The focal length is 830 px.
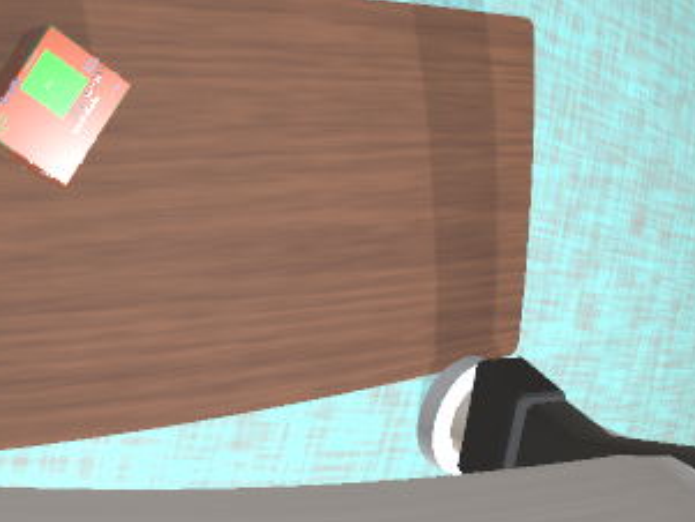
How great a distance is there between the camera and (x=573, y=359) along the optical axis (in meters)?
0.729

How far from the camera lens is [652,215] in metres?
0.771

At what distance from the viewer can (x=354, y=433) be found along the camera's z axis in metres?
0.584

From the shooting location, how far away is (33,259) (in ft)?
1.377

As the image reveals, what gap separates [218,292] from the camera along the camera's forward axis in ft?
1.618

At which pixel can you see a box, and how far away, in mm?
[47, 105], 365 mm
